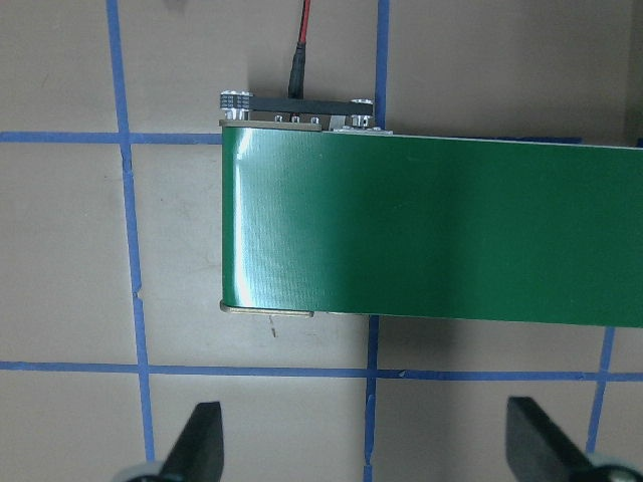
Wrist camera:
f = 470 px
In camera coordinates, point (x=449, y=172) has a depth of 37.2 cm.
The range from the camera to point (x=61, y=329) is 48.5 cm.
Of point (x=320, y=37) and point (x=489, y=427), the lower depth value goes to point (x=320, y=37).
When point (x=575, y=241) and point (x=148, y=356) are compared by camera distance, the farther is point (x=148, y=356).
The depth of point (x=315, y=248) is 38.7 cm.
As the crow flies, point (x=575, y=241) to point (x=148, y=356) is 42.4 cm.
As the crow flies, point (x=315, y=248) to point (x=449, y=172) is 12.4 cm.
